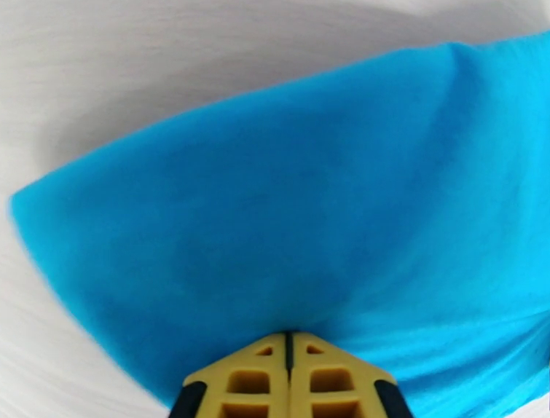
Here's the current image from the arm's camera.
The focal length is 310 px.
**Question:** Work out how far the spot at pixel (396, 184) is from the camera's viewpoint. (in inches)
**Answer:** 3.2 inches

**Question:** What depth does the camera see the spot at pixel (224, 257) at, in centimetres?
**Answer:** 8.4 centimetres

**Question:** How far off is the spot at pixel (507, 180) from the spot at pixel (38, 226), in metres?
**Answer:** 0.160 metres

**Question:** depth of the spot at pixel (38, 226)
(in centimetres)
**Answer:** 7.6 centimetres

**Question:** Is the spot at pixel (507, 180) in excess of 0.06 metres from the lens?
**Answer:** Yes

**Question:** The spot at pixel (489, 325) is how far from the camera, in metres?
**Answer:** 0.102 metres

